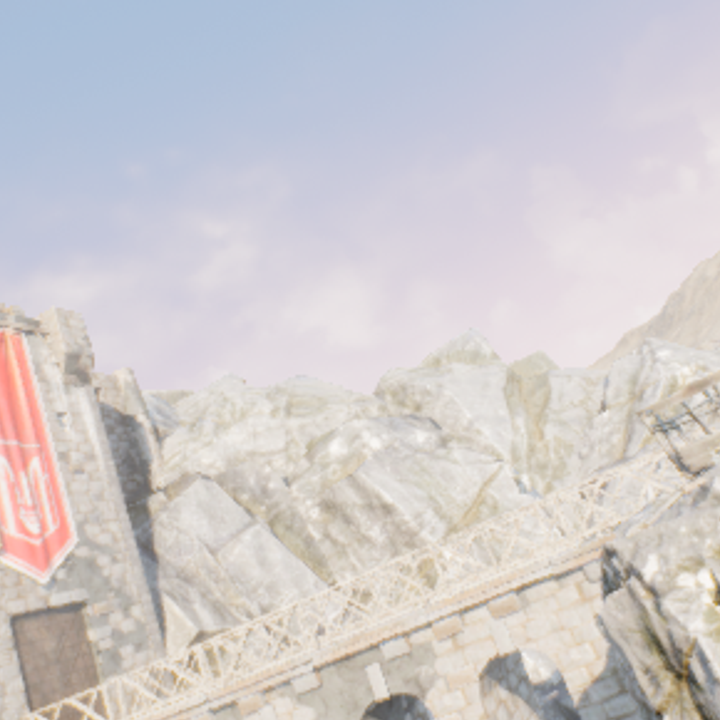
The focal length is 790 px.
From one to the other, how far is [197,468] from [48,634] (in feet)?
43.5

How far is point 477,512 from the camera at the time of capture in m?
35.8

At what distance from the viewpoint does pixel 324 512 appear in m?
37.0

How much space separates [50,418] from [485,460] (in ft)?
62.9

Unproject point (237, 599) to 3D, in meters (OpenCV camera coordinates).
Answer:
(-4.74, 9.34, 31.89)

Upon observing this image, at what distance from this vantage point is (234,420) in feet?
132

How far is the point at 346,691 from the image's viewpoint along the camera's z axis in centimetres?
1845

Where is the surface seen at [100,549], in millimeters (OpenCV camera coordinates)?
(-8718, 6371, 27627)

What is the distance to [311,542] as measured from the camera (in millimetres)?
36176

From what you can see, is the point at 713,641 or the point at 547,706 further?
the point at 547,706

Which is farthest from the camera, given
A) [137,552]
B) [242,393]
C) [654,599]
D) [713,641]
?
[242,393]

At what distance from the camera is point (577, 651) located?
1650 cm

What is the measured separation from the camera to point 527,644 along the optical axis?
666 inches

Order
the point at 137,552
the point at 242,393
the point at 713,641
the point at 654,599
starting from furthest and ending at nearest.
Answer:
the point at 242,393
the point at 137,552
the point at 654,599
the point at 713,641

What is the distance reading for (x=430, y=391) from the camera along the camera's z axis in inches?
1639

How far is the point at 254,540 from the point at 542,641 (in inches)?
761

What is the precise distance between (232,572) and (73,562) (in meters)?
7.89

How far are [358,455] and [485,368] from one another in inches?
361

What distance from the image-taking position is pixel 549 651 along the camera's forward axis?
16710mm

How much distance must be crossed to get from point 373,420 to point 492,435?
589 cm

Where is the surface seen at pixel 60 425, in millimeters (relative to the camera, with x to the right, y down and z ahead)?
(-10558, 2270, 28828)

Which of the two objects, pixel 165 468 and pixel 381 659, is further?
pixel 165 468

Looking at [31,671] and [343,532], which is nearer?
[31,671]
